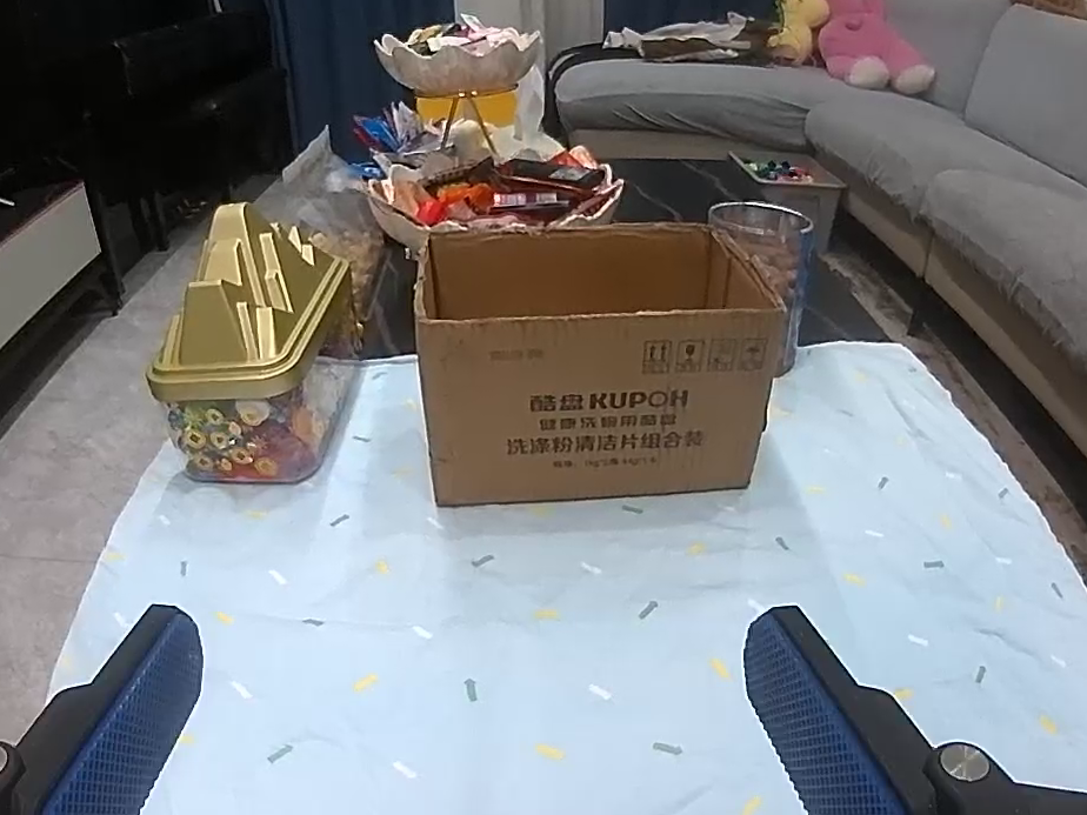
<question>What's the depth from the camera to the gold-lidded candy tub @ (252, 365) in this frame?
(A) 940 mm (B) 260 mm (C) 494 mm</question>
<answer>(C) 494 mm</answer>
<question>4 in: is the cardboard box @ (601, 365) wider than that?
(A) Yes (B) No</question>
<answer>(A) Yes</answer>
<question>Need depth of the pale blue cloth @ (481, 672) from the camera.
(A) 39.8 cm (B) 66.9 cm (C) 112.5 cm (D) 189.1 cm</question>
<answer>(A) 39.8 cm</answer>
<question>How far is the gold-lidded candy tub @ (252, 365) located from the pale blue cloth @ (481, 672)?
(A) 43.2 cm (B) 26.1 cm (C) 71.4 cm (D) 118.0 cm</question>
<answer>(B) 26.1 cm</answer>
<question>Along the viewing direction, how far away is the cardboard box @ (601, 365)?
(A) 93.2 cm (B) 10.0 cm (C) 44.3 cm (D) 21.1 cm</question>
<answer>(C) 44.3 cm</answer>
